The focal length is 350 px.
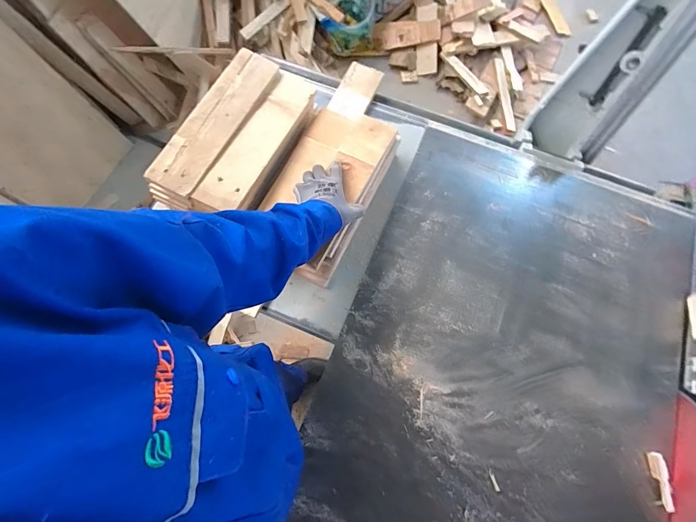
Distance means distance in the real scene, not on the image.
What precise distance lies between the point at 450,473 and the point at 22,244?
68.1cm

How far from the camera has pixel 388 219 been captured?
78.4 cm

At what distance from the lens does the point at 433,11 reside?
191.3 cm

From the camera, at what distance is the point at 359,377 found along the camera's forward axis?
2.187 feet

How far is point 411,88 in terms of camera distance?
194.8cm

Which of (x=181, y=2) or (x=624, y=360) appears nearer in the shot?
(x=624, y=360)

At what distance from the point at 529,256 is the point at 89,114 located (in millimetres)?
1858

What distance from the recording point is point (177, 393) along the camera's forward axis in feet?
0.74

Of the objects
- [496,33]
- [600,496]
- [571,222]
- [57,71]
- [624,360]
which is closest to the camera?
[600,496]

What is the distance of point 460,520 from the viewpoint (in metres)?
0.59

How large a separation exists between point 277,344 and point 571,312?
1067 mm

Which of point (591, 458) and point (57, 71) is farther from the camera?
point (57, 71)

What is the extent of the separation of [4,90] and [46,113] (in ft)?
0.44

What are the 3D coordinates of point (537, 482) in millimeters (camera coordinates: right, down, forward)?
(334, 391, 612)

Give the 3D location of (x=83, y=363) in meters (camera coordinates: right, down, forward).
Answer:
(-0.144, 0.056, 0.189)

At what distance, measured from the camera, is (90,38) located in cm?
137.2

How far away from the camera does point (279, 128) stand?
0.72 m

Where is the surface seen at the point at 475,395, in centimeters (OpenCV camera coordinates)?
(24.2, 25.6, 66.1)

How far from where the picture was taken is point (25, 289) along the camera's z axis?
0.571ft

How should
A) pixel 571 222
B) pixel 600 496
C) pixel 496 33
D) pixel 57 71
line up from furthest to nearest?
1. pixel 496 33
2. pixel 57 71
3. pixel 571 222
4. pixel 600 496

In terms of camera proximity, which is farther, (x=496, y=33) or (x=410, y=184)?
(x=496, y=33)

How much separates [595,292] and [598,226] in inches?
6.39

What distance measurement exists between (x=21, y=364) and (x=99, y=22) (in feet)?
5.69
